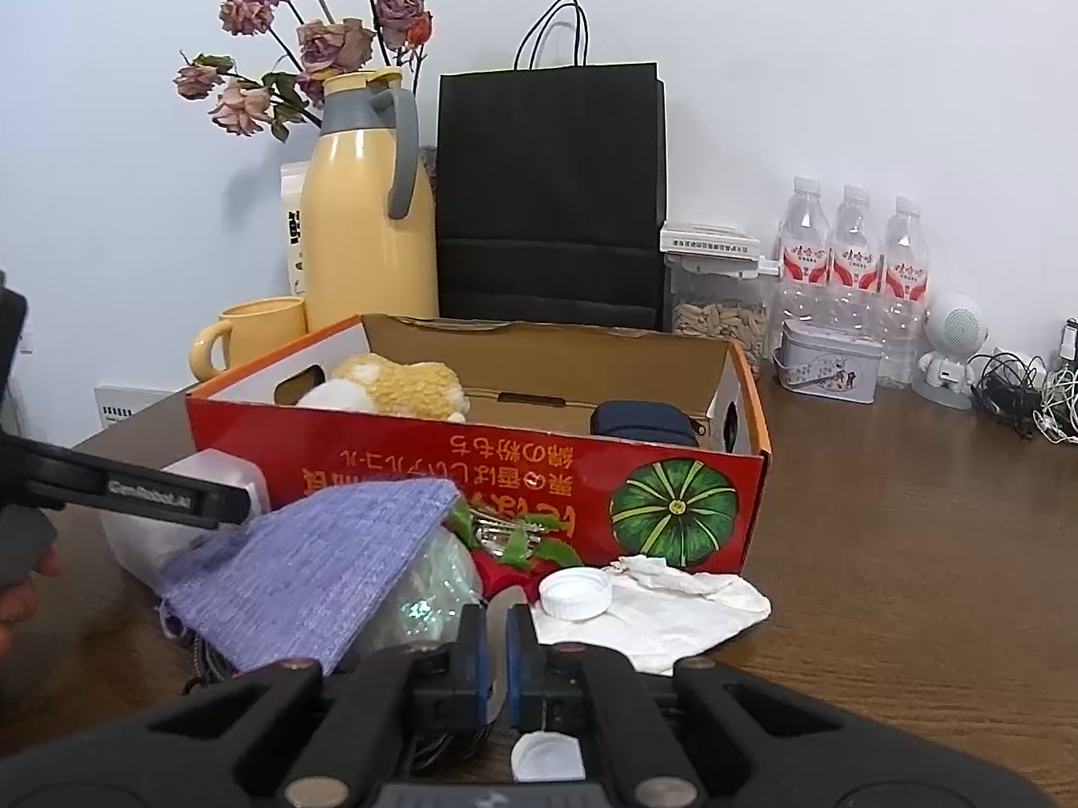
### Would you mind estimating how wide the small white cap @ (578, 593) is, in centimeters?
roughly 3.0 centimeters

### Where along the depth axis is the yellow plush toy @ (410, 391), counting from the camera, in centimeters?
Somewhere near 40.8 centimeters.

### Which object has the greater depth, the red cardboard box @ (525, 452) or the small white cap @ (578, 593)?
That would be the red cardboard box.

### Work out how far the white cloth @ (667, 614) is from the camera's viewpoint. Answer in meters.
Approximately 0.232 meters.

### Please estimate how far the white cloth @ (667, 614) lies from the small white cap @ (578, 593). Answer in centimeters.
Around 3.8 centimeters.

